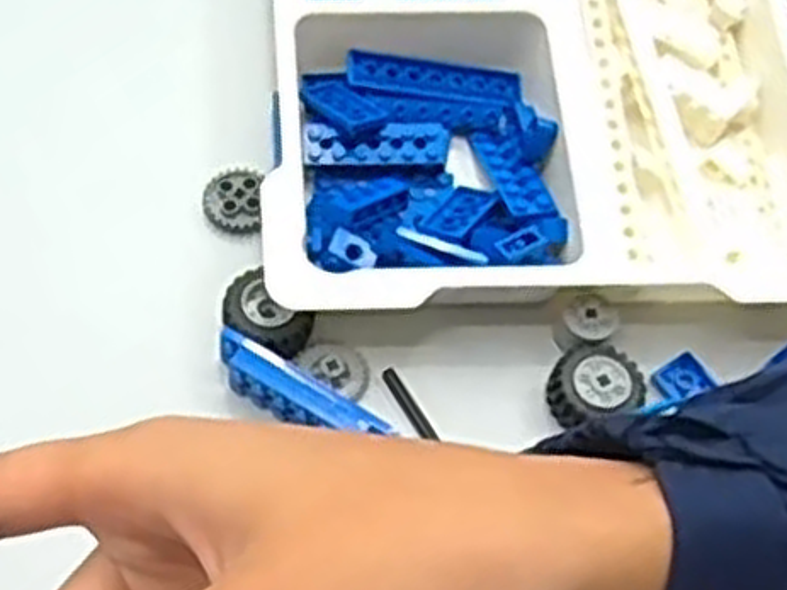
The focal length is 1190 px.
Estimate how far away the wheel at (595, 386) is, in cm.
37.7
